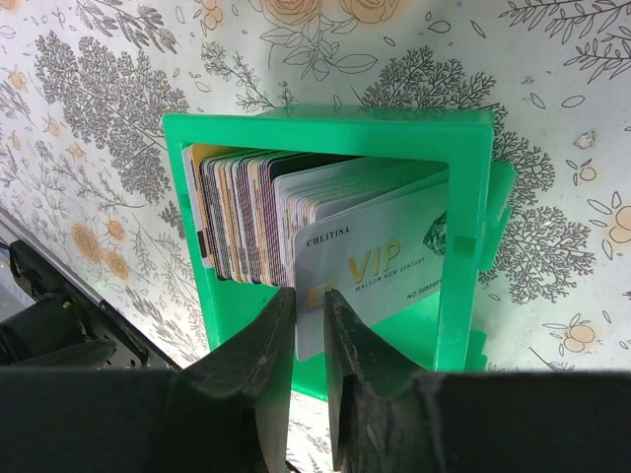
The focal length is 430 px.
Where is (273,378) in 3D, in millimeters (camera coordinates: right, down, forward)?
(-8, 26, 77)

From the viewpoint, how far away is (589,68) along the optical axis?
15.6 centimetres

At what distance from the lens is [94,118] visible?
306mm

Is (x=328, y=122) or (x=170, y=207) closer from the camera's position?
(x=328, y=122)

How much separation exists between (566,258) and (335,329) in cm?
13.6

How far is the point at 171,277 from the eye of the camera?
342 millimetres

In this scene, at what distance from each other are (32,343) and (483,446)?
45.6cm

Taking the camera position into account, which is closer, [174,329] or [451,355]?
[451,355]

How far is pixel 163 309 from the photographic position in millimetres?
368

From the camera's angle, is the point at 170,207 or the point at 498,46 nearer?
the point at 498,46

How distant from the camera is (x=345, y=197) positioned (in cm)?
14.2

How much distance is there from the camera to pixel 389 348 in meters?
0.091

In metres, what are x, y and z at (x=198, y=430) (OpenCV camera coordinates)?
(-0.011, 0.019, 0.041)

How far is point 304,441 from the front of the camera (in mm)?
348

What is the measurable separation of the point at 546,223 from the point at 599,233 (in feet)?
0.066

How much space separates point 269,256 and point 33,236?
383 mm

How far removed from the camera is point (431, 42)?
0.178 metres

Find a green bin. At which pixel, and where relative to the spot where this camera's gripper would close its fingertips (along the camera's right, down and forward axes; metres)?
[471,196], offset (0.045, -0.031, -0.031)
